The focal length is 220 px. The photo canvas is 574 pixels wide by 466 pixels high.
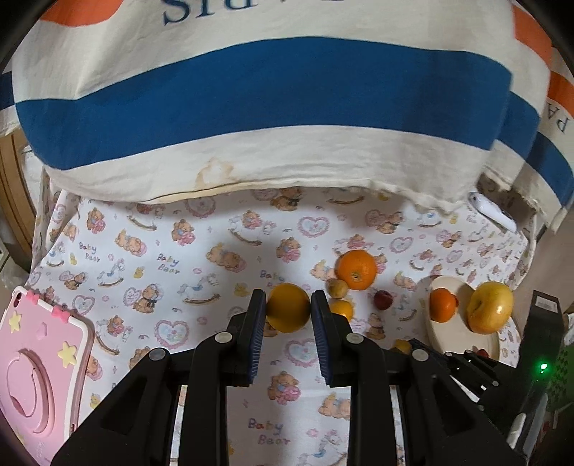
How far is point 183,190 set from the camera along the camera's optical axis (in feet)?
0.48

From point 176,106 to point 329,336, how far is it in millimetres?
163

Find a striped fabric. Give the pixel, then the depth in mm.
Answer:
[250, 107], 122 mm

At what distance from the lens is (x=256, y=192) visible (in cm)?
22.4

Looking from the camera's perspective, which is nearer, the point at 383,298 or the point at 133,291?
the point at 133,291

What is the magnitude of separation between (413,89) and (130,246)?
331mm

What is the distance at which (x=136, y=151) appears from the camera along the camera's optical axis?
0.414ft

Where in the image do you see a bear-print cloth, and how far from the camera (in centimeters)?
(150, 286), 21.0 centimeters

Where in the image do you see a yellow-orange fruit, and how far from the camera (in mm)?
(287,313), 119 mm

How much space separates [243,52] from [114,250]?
0.893 ft

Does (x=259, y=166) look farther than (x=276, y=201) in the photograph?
No

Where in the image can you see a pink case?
(36,358)

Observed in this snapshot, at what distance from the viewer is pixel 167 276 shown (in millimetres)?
225

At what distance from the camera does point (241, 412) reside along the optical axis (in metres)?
0.14

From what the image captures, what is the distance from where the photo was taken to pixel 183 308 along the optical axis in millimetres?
204

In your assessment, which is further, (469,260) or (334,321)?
(469,260)

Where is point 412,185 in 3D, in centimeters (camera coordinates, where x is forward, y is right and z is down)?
(12.5, 8.3, -3.5)

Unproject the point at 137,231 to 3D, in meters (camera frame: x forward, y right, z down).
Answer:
(0.231, -0.187, -0.010)

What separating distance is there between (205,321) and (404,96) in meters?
0.26

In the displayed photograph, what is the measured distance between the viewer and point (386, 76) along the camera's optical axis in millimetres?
102

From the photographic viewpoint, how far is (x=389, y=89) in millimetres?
106
